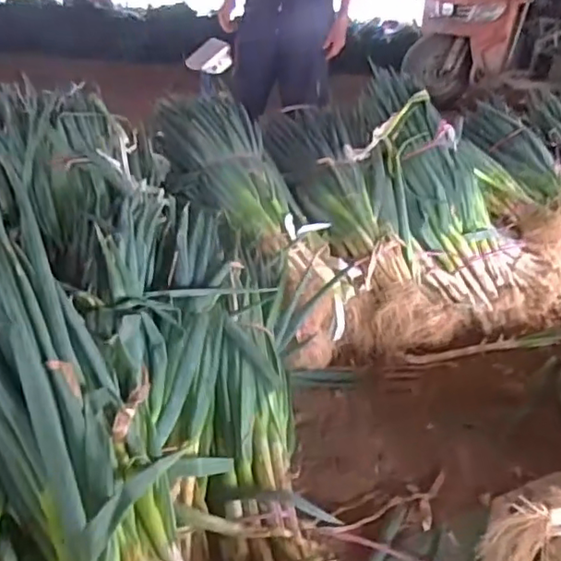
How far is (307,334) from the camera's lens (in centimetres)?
135.0

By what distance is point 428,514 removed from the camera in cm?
107.3

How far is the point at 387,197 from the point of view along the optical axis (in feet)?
5.728

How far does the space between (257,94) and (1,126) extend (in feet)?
3.640

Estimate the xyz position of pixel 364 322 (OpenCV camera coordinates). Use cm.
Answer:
(21.7, 10.8, 150.8)

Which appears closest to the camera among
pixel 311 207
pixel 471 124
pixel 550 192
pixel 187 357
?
pixel 187 357

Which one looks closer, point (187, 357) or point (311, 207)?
point (187, 357)

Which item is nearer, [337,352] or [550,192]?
[337,352]

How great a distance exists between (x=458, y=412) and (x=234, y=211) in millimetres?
750

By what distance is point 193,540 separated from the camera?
89.4 cm

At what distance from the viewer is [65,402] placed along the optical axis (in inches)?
32.15

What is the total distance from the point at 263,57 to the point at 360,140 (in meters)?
0.686

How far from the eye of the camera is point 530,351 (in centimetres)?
160.6

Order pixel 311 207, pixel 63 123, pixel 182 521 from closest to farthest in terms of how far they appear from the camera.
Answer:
pixel 182 521 → pixel 63 123 → pixel 311 207

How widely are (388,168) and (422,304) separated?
495 mm

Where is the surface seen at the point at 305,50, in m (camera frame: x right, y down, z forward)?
(0.098, -0.891, 2.272)

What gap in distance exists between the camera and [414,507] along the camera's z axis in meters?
1.087

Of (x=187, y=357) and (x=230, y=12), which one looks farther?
(x=230, y=12)

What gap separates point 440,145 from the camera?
1.807m

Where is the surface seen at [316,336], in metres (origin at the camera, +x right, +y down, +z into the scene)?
(0.083, 0.130, 1.364)

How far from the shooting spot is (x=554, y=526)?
2.970ft

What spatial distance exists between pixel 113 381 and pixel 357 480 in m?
0.517

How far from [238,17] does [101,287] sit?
1.515 m
